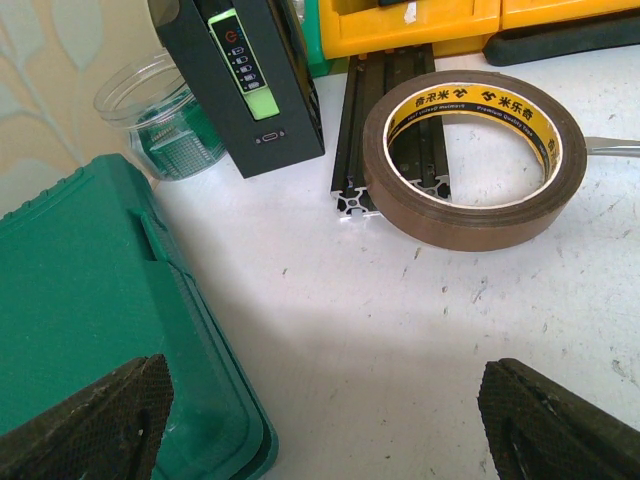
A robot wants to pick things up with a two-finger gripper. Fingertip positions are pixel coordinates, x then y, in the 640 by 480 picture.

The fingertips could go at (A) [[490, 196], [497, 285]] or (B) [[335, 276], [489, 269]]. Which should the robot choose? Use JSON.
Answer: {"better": "A", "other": "slips"}

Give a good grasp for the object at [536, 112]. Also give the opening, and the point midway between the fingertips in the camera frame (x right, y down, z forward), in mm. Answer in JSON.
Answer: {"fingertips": [[354, 179], [473, 170]], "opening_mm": 61, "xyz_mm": [44, -36, 201]}

